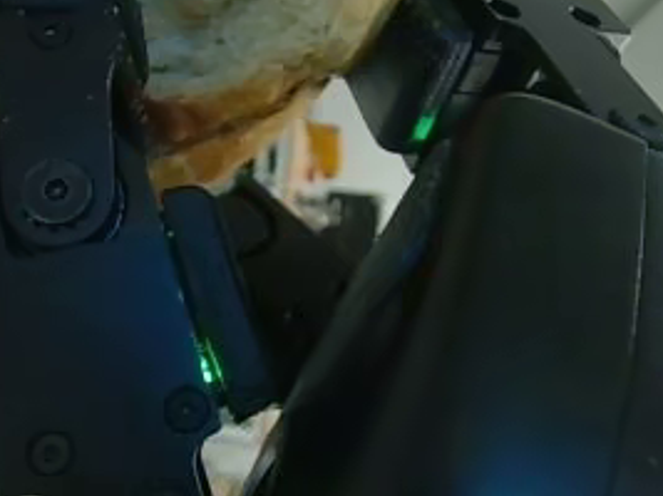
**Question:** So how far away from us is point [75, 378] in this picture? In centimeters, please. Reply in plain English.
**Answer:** Its depth is about 7.3 centimeters.

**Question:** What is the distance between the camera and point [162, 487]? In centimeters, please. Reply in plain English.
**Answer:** Its depth is about 7.2 centimeters.

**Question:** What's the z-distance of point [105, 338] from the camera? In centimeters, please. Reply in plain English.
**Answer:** Point [105, 338] sits about 7.4 centimeters away.

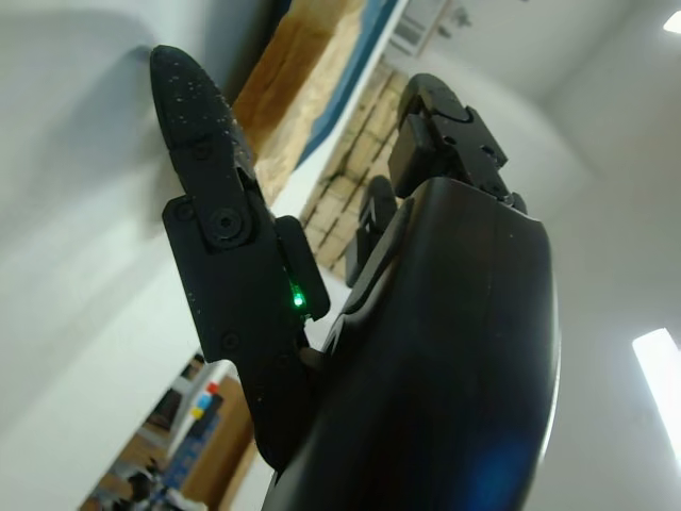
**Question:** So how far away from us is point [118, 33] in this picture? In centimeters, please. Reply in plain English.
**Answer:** Its depth is about 7.7 centimeters.

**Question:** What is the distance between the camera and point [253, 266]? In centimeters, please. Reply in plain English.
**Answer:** Its depth is about 7.5 centimeters.

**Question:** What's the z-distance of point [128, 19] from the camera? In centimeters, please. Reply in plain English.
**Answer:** Point [128, 19] sits about 7.8 centimeters away.

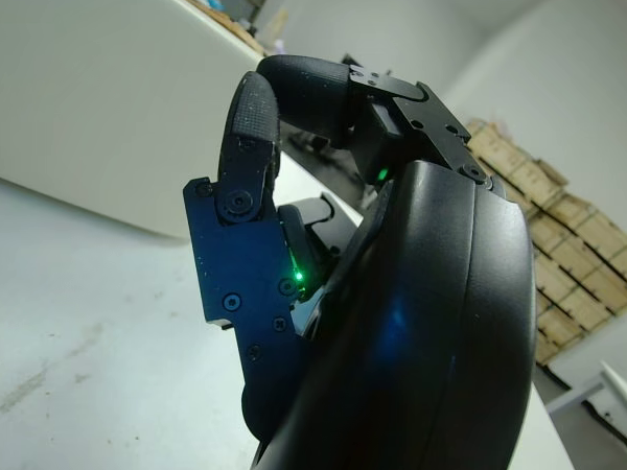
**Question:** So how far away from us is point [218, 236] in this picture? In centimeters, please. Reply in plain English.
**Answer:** Its depth is about 7.4 centimeters.

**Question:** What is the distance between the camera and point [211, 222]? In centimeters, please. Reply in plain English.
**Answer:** Its depth is about 7.5 centimeters.

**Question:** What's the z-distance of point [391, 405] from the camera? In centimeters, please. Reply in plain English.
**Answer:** Point [391, 405] sits about 4.9 centimeters away.

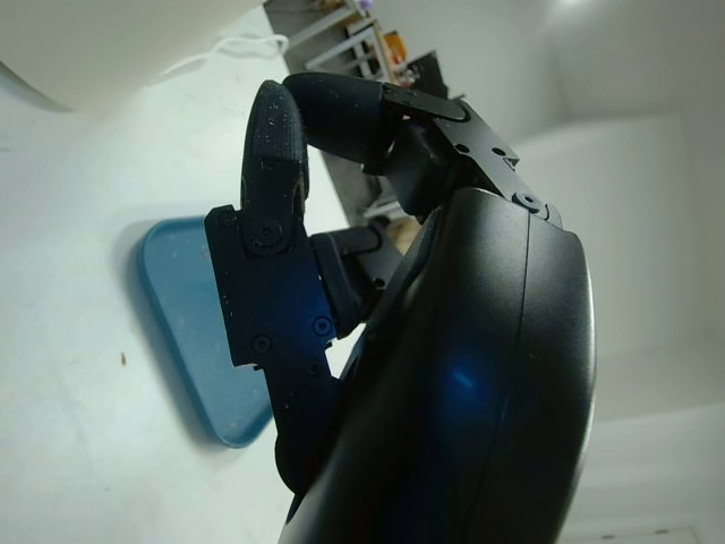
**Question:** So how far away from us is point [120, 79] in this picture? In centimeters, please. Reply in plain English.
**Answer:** Its depth is about 18.6 centimeters.

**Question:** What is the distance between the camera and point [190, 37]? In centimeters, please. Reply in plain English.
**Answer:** Its depth is about 17.5 centimeters.

